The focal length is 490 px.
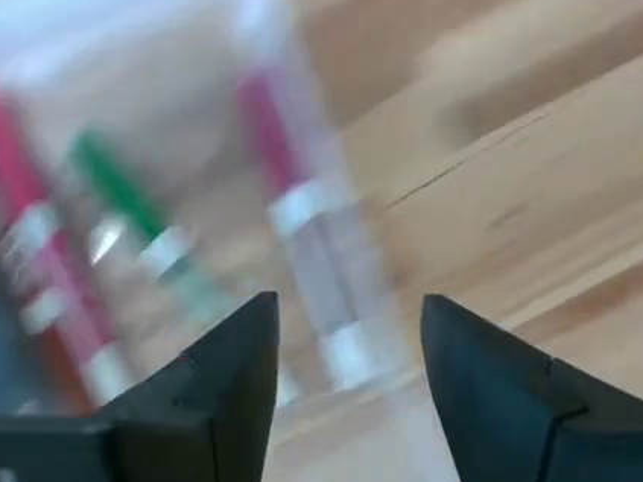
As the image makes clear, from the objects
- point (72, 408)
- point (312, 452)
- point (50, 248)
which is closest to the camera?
point (50, 248)

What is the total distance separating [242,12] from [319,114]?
4.7 centimetres

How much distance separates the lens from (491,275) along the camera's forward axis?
22.0 centimetres

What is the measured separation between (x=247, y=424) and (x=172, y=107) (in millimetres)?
144

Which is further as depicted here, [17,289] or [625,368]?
[625,368]

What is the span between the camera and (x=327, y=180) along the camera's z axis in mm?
200

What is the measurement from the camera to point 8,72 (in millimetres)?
176

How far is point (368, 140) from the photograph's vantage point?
0.199 metres

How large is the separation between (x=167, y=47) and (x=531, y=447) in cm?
17.4

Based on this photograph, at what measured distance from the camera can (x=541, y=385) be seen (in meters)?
0.067

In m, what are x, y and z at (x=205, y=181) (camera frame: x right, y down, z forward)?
(-0.046, -0.024, 0.195)

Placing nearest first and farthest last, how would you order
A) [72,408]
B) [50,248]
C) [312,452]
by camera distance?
[50,248]
[72,408]
[312,452]

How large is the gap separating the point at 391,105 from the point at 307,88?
0.112ft

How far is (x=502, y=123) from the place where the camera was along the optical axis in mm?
204

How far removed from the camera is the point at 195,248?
0.201 meters

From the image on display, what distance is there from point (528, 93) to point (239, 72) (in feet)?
0.384

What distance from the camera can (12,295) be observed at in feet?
0.641

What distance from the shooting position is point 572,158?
8.31 inches

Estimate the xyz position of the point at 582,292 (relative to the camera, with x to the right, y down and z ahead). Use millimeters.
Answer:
(121, 24, 228)

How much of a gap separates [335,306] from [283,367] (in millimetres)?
36

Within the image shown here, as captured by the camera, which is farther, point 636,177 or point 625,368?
point 625,368

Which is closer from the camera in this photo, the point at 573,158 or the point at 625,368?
the point at 573,158

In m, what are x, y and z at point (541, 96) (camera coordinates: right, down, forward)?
(0.091, -0.060, 0.202)
